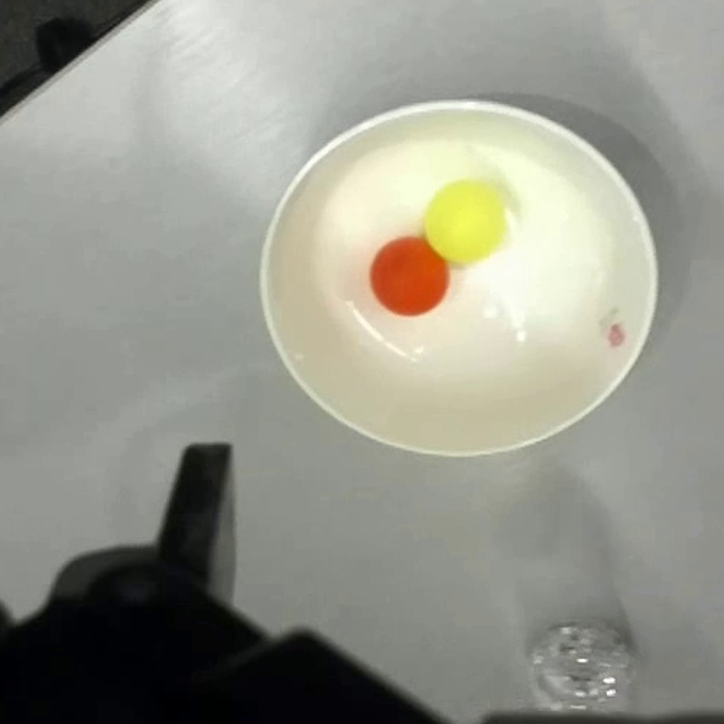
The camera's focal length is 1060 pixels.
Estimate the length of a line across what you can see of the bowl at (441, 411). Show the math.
Physical size ~ 17.5 cm
Edges: (260, 279), (658, 279)
Apparent size = 658 - 260 = 398 px
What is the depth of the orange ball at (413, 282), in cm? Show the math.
Physical size ~ 3.9 cm
Edges: (380, 249), (436, 305)
Apparent size = sqrt((436 - 380)**2 + (305 - 249)**2) = 79 px
Depth = focal length * physical size / apparent size = 1060 * 3.9 / 79 = 52.3 cm
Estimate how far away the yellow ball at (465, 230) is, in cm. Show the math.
Physical size ~ 4.0 cm
Edges: (462, 180), (468, 265)
Apparent size = sqrt((468 - 462)**2 + (265 - 180)**2) = 85 px
Depth = focal length * physical size / apparent size = 1060 * 4.0 / 85 = 49.9 cm
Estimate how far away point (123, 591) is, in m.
0.114
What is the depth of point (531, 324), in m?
0.528
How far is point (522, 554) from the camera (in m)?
0.636
